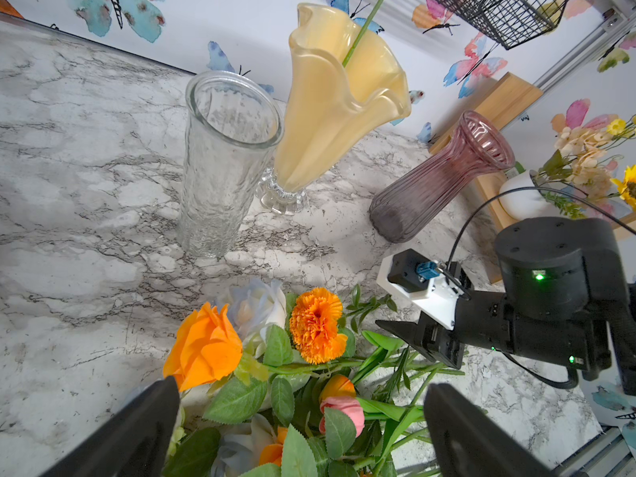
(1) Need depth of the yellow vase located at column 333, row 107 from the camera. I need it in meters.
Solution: About 0.253 meters from the camera.
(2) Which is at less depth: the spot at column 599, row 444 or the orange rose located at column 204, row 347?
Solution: It's the orange rose located at column 204, row 347.
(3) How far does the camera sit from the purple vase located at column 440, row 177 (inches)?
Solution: Estimated at 15.9 inches.
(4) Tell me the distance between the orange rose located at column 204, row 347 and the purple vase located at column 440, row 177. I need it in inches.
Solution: Just about 14.6 inches.
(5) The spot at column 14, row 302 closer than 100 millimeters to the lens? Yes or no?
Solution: no
